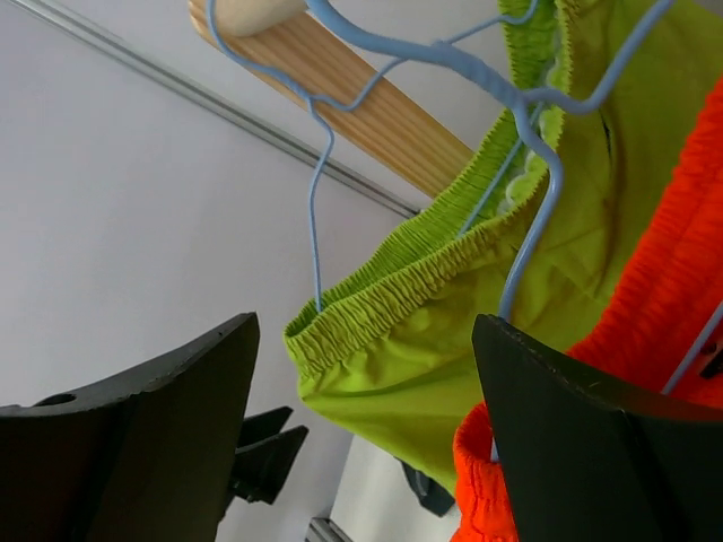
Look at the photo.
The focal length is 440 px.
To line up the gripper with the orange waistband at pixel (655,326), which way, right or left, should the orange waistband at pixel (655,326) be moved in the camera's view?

left

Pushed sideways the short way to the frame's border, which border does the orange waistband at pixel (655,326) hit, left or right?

right

